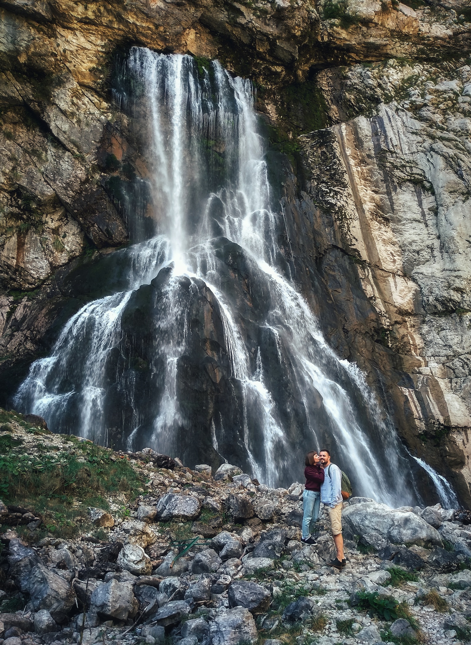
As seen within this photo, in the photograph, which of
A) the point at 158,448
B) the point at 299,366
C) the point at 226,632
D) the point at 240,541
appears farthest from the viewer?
the point at 299,366

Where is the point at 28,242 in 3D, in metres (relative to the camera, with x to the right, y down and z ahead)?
(-9.52, -3.66, 20.14)

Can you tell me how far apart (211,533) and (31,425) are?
18.0 feet

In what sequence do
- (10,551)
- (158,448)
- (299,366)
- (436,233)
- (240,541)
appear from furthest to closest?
(436,233)
(299,366)
(158,448)
(240,541)
(10,551)

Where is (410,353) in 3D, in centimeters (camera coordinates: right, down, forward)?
(759, 134, 1903)

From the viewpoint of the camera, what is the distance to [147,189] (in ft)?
70.9

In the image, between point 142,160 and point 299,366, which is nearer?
point 299,366

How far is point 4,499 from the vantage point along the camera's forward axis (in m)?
6.13

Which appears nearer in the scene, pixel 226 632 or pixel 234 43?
pixel 226 632

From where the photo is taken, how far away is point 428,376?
18.4m

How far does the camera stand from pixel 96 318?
627 inches

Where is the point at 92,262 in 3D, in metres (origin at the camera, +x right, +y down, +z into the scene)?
(-6.52, -2.73, 19.98)

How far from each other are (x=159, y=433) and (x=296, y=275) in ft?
31.8

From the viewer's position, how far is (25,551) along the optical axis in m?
4.73

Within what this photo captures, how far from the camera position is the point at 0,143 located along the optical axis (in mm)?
19422

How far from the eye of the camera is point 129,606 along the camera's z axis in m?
4.16

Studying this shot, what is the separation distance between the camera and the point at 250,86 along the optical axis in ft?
80.3

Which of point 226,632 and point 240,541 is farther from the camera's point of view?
point 240,541

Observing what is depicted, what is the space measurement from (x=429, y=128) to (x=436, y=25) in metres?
6.95

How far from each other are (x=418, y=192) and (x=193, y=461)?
654 inches

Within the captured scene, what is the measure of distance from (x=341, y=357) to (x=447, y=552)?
12645 mm

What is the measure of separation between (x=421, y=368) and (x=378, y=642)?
16349 mm

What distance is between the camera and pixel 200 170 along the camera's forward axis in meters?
22.8
